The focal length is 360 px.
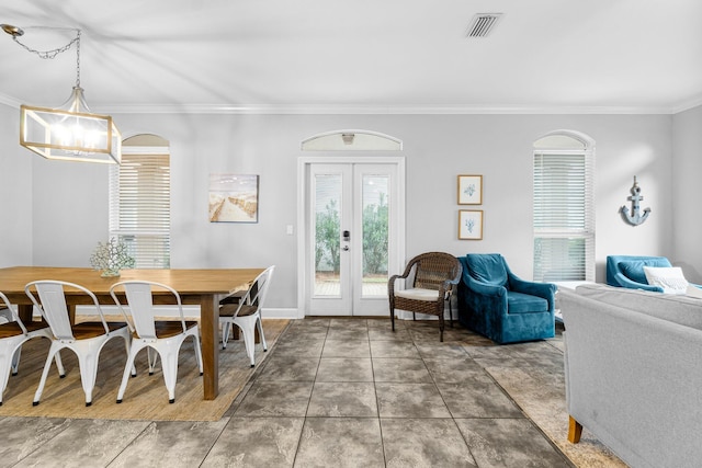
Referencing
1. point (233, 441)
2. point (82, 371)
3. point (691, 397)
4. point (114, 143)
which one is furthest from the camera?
point (114, 143)

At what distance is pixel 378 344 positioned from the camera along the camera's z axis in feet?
11.8

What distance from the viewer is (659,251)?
4547 mm

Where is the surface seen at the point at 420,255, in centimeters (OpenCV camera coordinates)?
(87, 27, 445)

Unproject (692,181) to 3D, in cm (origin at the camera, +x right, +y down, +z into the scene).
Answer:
(415, -64, 434)

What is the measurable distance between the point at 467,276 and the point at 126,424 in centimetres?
340

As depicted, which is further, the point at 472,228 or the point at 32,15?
the point at 472,228

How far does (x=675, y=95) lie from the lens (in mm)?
4176

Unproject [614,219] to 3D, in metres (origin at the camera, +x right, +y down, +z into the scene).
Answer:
(3.37, -0.18, 4.57)

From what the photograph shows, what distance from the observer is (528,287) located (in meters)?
3.94

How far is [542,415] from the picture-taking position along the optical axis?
2229 millimetres

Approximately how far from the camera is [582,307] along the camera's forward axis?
1777 mm

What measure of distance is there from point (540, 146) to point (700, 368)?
4076 mm

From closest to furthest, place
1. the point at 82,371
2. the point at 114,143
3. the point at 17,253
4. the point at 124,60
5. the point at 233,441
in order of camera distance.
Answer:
the point at 233,441, the point at 82,371, the point at 114,143, the point at 124,60, the point at 17,253

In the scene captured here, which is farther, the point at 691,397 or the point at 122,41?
the point at 122,41

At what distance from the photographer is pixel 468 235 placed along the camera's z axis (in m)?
4.57

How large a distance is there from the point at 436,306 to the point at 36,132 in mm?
5398

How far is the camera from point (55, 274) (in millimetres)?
2959

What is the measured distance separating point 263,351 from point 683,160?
546 cm

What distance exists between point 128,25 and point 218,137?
1.91 meters

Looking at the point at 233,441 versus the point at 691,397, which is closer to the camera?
the point at 691,397

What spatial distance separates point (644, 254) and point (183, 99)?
19.9 feet

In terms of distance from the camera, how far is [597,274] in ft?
15.0
